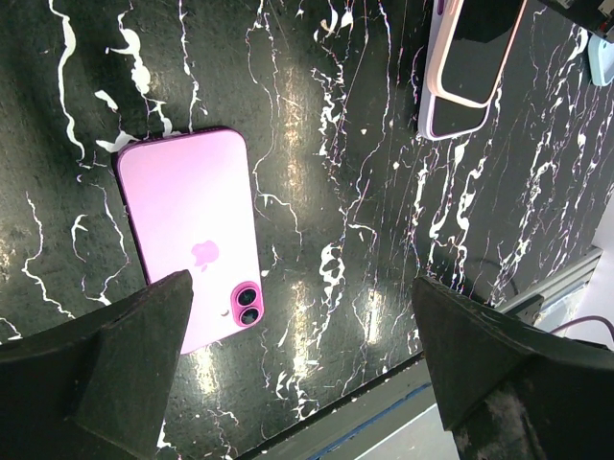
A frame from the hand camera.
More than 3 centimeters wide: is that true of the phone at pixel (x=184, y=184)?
yes
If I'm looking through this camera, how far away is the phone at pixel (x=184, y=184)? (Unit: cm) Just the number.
20.9
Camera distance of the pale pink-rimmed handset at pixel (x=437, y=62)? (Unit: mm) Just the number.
251
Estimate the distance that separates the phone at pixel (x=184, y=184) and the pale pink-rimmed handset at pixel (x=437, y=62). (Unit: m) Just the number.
0.185
